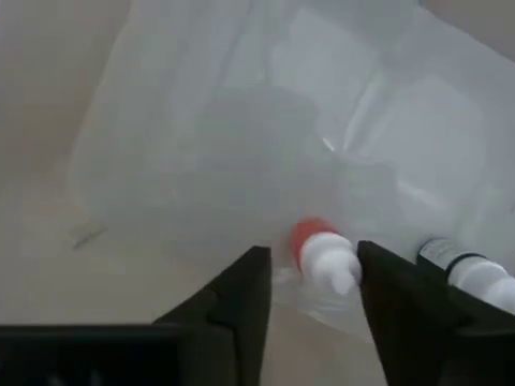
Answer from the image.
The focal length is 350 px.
What's the distance between the gripper's fingertips and the red-collared food coloring bottle at (323, 255)? around 1.5 cm
